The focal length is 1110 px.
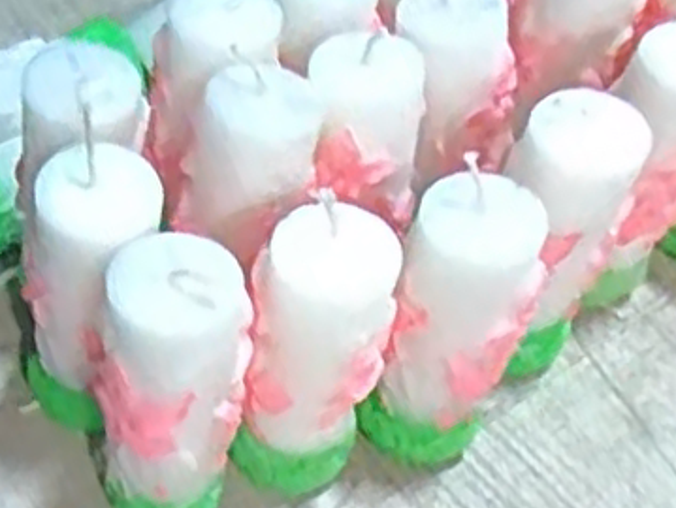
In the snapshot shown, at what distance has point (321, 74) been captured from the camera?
14.28 inches

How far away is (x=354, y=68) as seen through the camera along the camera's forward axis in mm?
361

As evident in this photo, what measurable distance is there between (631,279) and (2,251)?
23.9 centimetres

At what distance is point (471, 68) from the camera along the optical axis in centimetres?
39.0

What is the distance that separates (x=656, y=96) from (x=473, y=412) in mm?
117

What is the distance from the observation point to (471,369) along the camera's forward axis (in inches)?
13.91

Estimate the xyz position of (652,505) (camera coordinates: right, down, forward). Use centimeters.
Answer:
(10.7, 8.7, 39.7)

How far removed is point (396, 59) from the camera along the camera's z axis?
363 millimetres

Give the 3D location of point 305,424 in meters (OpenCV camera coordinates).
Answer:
(-0.010, 0.053, 0.345)

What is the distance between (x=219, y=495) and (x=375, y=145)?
0.406 feet

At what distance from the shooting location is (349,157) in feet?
1.175

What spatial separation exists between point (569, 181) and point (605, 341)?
0.356 feet

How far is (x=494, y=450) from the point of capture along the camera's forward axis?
1.322 ft

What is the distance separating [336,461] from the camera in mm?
368

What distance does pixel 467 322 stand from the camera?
34.1 centimetres

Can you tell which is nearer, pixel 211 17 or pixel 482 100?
pixel 211 17

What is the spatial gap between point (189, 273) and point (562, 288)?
0.149 m

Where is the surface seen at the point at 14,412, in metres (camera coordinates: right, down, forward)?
(-0.114, 0.056, 0.381)

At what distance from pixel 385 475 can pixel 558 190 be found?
11.2 centimetres
